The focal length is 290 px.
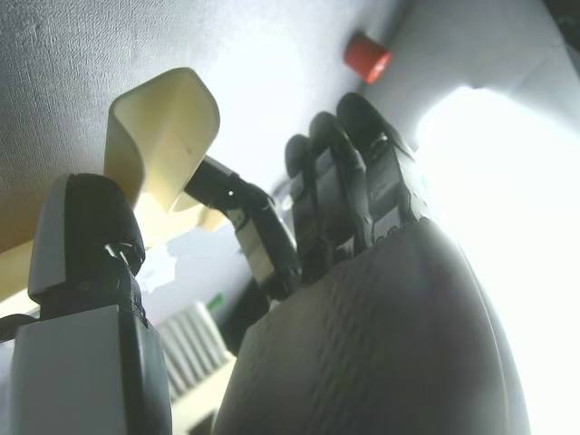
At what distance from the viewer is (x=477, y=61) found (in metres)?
0.265

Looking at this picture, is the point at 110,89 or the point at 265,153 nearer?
the point at 110,89

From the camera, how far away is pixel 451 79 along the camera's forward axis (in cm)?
28.4

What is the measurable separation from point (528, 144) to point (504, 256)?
0.477ft

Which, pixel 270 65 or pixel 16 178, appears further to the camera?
pixel 270 65

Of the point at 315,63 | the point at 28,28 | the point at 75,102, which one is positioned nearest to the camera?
the point at 28,28

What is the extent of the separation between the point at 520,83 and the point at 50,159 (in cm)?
33.5

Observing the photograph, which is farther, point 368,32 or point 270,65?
point 368,32

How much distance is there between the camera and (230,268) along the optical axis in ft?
1.499

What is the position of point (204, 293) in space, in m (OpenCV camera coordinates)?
(-0.153, 0.100, 0.438)

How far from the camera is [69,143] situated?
0.415 ft

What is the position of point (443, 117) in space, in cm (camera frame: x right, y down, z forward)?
(14.2, -11.3, 30.6)

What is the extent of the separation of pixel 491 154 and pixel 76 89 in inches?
13.04

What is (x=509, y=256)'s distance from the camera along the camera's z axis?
13.84 inches

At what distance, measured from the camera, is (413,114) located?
323mm

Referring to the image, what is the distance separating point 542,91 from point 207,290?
45.6 centimetres

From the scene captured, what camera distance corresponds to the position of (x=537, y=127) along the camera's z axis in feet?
0.843

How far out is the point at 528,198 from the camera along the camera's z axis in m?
0.297

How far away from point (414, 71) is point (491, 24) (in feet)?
0.241

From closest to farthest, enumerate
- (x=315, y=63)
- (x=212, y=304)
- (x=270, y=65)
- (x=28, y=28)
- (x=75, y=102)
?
(x=28, y=28) → (x=75, y=102) → (x=270, y=65) → (x=315, y=63) → (x=212, y=304)

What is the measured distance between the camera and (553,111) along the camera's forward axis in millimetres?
244

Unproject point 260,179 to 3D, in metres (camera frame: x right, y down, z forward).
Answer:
(-0.049, -0.048, 0.309)
